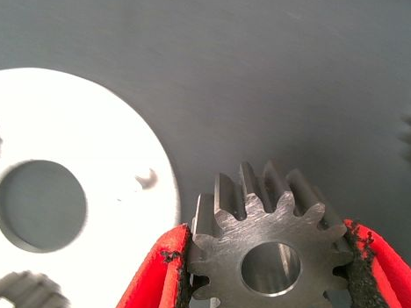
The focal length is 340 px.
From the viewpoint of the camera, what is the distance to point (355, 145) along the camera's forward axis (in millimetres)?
172

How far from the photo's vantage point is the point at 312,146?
173mm

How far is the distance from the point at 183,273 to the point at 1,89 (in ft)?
0.48

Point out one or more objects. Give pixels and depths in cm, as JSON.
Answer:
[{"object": "smaller gear", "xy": [267, 263], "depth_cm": 9.0}]

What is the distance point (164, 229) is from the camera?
0.18 metres

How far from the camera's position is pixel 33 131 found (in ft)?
0.57

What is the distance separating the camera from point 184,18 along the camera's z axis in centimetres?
16.9

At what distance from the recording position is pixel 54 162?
0.577 ft

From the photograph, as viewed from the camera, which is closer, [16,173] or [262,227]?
[262,227]

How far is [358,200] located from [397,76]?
0.226 ft

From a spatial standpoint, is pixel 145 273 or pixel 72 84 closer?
pixel 145 273

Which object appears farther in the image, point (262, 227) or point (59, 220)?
point (59, 220)

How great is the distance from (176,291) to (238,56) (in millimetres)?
127

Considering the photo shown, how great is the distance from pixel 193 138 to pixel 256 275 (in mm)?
98

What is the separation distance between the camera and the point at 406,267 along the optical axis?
0.07 metres

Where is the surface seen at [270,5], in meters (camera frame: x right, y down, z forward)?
(0.033, -0.075, 0.165)

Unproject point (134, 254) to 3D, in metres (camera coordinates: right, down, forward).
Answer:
(-0.036, 0.052, 0.179)

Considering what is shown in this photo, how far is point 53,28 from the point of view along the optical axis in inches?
6.83
